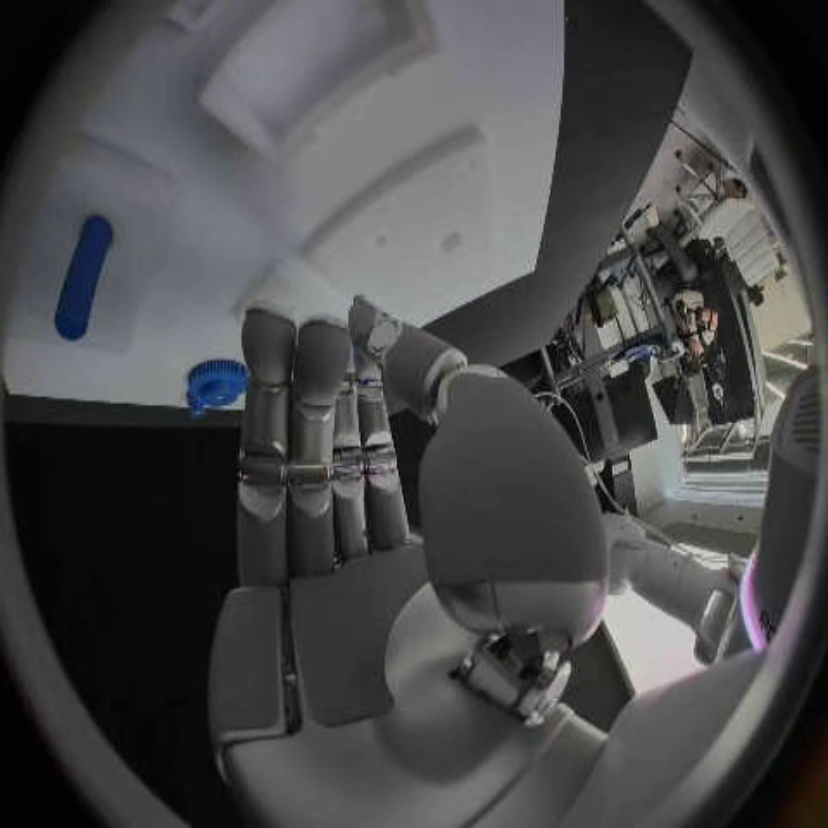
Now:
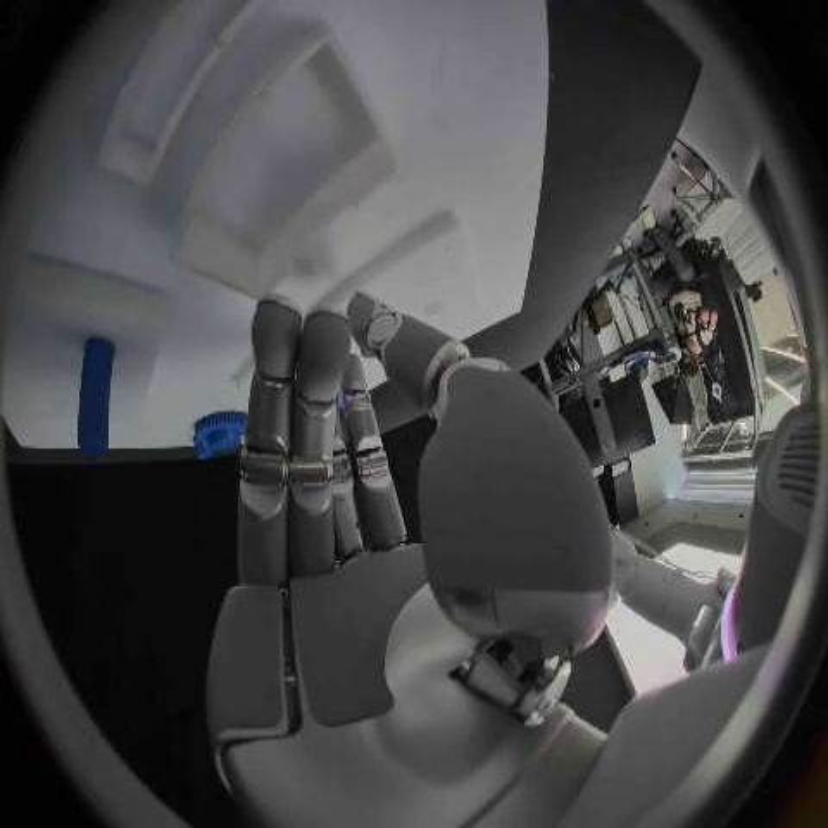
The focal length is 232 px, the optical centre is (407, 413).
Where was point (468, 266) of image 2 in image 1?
[489, 199]
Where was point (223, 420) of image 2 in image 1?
[219, 369]
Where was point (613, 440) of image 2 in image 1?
[615, 434]
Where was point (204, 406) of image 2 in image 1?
[198, 354]
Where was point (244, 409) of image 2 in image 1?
[241, 359]
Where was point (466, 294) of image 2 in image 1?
[484, 235]
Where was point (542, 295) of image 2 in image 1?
[556, 257]
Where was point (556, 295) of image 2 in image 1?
[569, 260]
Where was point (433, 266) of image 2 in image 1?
[456, 190]
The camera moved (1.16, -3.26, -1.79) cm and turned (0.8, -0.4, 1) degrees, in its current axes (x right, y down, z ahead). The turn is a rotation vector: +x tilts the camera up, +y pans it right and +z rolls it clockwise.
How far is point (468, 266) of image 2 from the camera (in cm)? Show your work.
Same point in image 1: (489, 199)
Lens distortion: too large to triangulate
Estimated depth ≈ 14.1 cm
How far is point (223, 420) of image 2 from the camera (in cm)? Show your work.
Same point in image 1: (219, 369)
Lens distortion: too large to triangulate
Estimated depth ≈ 18.5 cm
